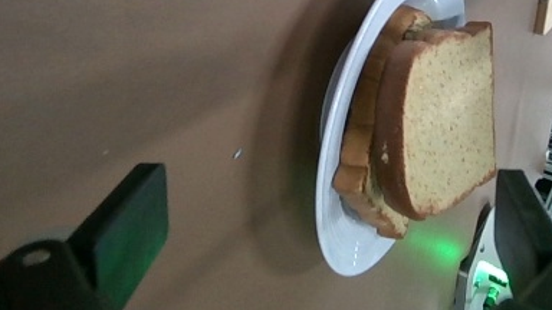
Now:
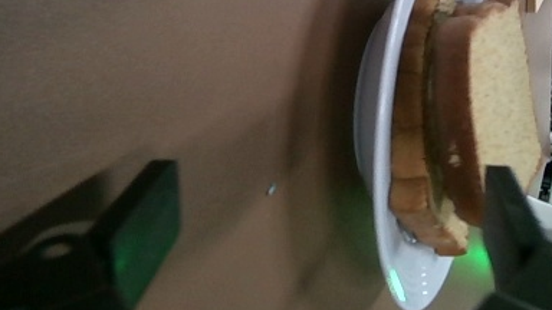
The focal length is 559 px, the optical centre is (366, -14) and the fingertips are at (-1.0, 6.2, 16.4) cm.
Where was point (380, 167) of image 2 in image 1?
[326, 151]
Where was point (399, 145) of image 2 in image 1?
[351, 137]
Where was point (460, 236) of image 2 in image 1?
[399, 222]
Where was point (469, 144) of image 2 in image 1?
[397, 146]
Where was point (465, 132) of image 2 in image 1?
[394, 136]
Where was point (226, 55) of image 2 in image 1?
[213, 48]
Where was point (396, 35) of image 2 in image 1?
[358, 48]
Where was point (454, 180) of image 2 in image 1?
[384, 173]
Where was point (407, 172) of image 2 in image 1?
[353, 161]
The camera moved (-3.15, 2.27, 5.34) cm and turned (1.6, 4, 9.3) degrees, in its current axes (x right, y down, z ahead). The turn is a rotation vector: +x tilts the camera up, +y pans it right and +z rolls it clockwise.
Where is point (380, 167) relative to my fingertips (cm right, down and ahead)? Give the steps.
In image 1: (326, 151)
Lens distortion: small
Without the rotation = (326, 151) rotated by (-1.6, -4, -9.3) degrees = (315, 177)
Shift in x = 315 - 380 = -65 px
Pixels from centre = 315 - 366 = -51 px
Depth = (focal length * move right - pixels from centre * move ahead) / shift = (559 * (-3.15) - (-51) * 5.34) / (-65) = (-1760.85 - (-272.34)) / (-65) = -1488.51 / (-65) = 22.9 cm
Right of the camera = (x - centre x) * depth / focal length = (380 - 366) * 22.9 / 559 = 0.6 cm
Down from the camera = (y - centre y) * depth / focal length = (167 - (-14)) * 22.9 / 559 = 7.4 cm
Offset = (right, down, depth) - fingertips = (0.6, 7.4, 22.9) - (-1.0, 6.2, 16.4) = (1.6, 1.2, 6.5) cm
Between the fingers? no
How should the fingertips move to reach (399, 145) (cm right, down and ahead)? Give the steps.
In image 1: (351, 137)
Lens distortion: small
Without the rotation = (351, 137) rotated by (-1.6, -4, -9.3) degrees = (338, 158)
Shift in x = 338 - 399 = -61 px
Pixels from centre = 338 - 366 = -28 px
Depth = (focal length * move right - pixels from centre * move ahead) / shift = (559 * (-3.15) - (-28) * 5.34) / (-61) = (-1760.85 - (-149.52)) / (-61) = -1611.33 / (-61) = 26.4 cm
Right of the camera = (x - centre x) * depth / focal length = (399 - 366) * 26.4 / 559 = 1.6 cm
Down from the camera = (y - centre y) * depth / focal length = (145 - (-14)) * 26.4 / 559 = 7.5 cm
Offset = (right, down, depth) - fingertips = (1.6, 7.5, 26.4) - (-1.0, 6.2, 16.4) = (2.6, 1.3, 10.0) cm
Between the fingers? no
